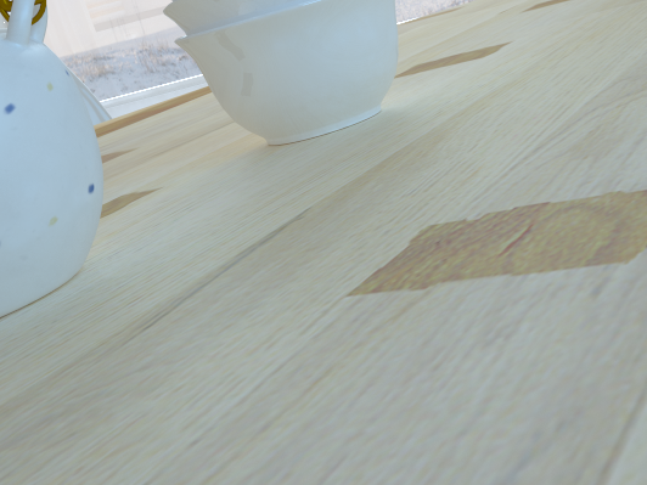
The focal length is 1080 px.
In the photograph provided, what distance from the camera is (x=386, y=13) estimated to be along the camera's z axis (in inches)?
25.8

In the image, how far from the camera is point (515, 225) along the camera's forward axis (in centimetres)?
34

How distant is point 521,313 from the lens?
10.4 inches

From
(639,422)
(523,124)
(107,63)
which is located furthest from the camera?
(107,63)

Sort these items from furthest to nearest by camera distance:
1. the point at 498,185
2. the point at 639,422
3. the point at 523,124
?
the point at 523,124 > the point at 498,185 > the point at 639,422

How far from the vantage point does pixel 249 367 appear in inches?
11.4

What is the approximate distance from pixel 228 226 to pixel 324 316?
176 mm

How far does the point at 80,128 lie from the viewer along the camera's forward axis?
453 mm

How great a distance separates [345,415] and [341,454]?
0.06 feet

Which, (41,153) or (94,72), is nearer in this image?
(41,153)

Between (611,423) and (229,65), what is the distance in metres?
0.48

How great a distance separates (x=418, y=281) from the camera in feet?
1.03

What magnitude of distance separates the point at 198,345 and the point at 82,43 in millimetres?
3716

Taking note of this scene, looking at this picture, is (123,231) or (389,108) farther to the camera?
(389,108)

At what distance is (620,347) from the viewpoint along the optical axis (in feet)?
0.74

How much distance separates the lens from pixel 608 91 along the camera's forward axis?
0.51 meters

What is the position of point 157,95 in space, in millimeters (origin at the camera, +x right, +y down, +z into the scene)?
(-576, -510, 3758)

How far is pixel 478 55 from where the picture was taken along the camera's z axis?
33.3 inches

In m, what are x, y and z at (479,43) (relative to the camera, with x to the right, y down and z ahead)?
(0.14, -0.18, 0.94)

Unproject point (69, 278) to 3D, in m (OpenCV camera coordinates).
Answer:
(-0.11, 0.01, 0.47)

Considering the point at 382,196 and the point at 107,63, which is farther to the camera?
the point at 107,63

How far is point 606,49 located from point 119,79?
10.9 ft

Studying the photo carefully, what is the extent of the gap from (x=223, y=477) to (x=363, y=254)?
0.14m
